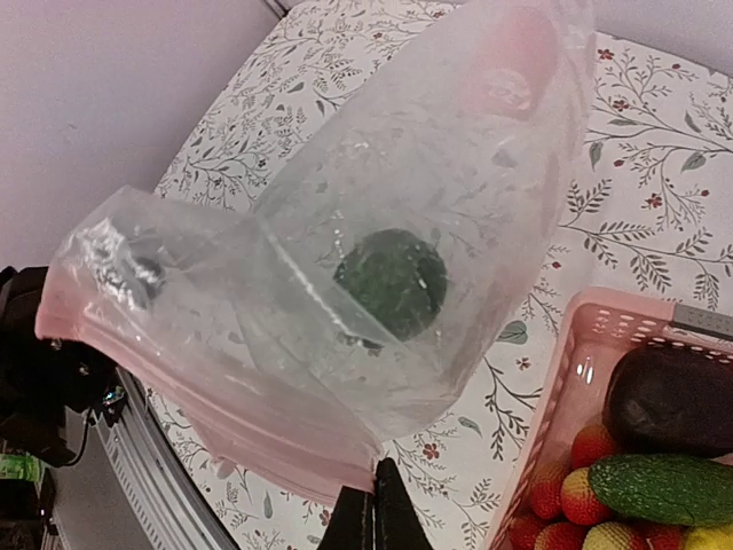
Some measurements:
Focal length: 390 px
Comparing how far the spot at (x=267, y=482) and the spot at (x=192, y=141) are from the camera, the farther is the spot at (x=192, y=141).
In camera coordinates, the spot at (x=133, y=52) has a depth of 542 millimeters.
The spot at (x=702, y=359) is at a depth of 176 millimeters.
